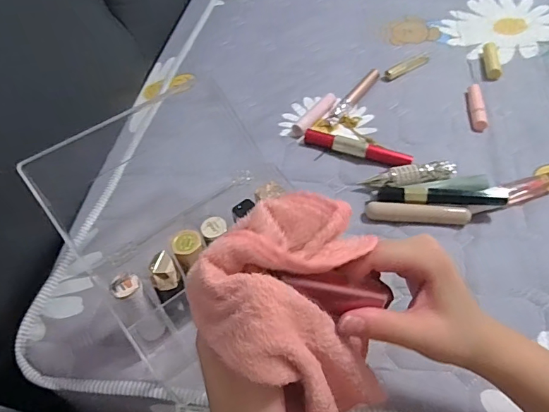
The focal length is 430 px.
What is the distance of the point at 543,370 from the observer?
0.900 ft

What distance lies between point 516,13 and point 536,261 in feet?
1.597

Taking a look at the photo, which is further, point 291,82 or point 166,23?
point 166,23

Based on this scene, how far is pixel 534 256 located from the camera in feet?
1.398

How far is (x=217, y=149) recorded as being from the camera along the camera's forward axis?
54.2cm

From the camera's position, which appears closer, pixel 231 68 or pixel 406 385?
pixel 406 385

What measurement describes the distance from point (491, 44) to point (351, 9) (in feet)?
0.772

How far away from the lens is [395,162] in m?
0.507

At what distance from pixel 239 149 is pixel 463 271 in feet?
0.941

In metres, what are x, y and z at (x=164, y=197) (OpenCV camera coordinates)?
(-0.129, -0.009, 0.506)

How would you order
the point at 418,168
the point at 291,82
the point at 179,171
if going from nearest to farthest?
the point at 418,168
the point at 179,171
the point at 291,82

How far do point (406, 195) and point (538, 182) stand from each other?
0.152 m

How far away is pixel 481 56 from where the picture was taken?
639mm

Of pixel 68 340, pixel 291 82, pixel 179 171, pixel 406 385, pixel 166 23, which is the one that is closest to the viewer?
pixel 406 385

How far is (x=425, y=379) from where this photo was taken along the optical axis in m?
0.359

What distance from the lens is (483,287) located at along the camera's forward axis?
1.330 ft

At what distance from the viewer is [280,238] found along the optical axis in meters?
0.215

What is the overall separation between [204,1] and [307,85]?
323 millimetres

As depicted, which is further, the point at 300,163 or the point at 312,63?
the point at 312,63

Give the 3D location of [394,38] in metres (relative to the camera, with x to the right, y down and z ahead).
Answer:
(0.188, -0.261, 0.677)

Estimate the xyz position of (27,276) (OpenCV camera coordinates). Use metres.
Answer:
(-0.269, 0.077, 0.473)

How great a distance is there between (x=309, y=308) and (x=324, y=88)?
0.450m

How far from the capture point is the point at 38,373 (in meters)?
0.395
